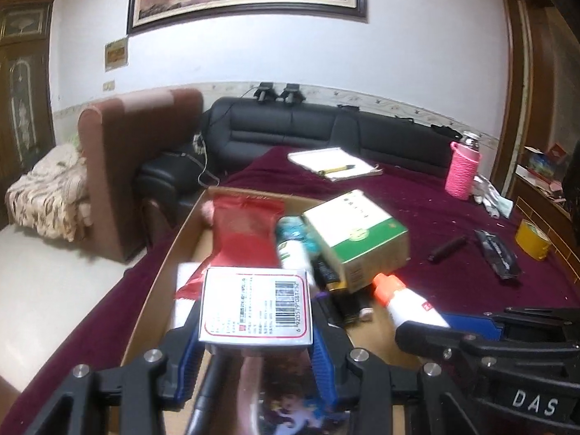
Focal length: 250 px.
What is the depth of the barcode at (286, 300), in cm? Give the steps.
True size ≈ 1.9 cm
Endpoints: (286, 281), (286, 326)
Size in pixels = 326 - 281 = 45 px
Depth = focal length * true size / size in pixels = 250 * 1.9 / 45 = 10.6 cm
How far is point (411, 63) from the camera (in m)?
1.162
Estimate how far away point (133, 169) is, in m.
1.218
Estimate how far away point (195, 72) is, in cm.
158.8
